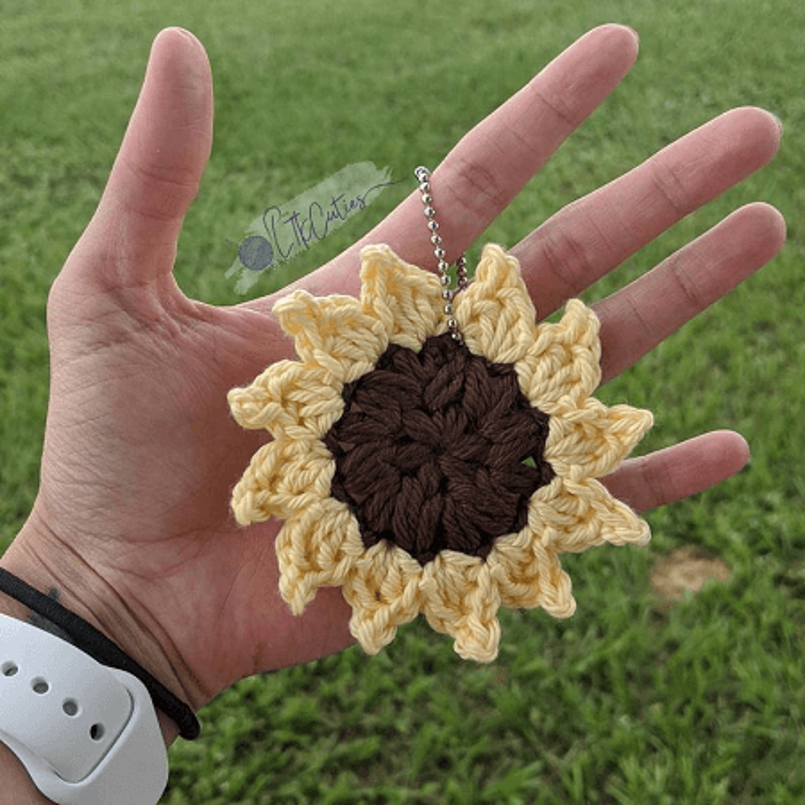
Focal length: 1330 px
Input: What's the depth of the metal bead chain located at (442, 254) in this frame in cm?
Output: The distance from the camera to the metal bead chain located at (442, 254) comes out to 28.8 cm.
